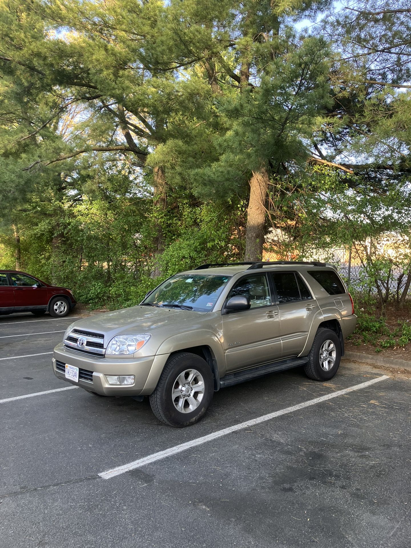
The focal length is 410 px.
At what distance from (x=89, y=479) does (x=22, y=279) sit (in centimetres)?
1078

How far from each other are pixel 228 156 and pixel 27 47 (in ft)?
19.1

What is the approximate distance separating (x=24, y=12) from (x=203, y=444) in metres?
11.2

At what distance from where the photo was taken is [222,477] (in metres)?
3.45

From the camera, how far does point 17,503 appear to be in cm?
308

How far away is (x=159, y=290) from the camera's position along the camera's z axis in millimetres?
6121

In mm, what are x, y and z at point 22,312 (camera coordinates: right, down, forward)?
(-6303, 1329, 14242)

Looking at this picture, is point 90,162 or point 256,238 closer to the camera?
point 256,238

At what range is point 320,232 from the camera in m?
8.84

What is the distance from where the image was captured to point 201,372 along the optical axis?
455 centimetres

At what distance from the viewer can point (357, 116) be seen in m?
8.58

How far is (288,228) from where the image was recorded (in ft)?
32.6

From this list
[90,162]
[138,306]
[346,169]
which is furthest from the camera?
[90,162]

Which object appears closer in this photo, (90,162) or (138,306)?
(138,306)

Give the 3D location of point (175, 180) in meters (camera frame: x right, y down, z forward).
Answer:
(-0.78, -2.38, 10.60)

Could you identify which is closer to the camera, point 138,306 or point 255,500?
point 255,500

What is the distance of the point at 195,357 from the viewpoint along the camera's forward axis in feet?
14.8

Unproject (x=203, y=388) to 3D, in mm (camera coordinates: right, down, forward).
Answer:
(-20, 1262, 4574)

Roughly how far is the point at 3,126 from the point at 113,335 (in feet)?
42.5

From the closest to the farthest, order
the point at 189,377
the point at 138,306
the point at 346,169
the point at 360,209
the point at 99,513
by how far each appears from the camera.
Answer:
the point at 99,513
the point at 189,377
the point at 138,306
the point at 360,209
the point at 346,169

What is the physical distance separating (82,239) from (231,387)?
10.3m

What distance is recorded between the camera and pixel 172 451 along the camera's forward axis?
3924mm

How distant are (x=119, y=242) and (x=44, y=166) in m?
3.32
